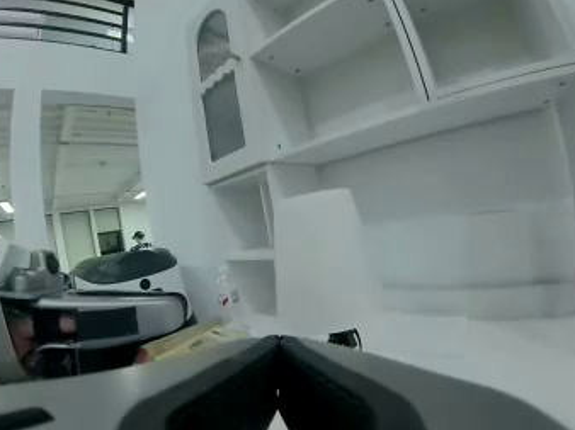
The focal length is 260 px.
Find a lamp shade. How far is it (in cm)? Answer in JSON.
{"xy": [320, 262], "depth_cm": 31.0}
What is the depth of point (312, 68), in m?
0.792
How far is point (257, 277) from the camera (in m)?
0.928
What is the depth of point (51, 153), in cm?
278.8
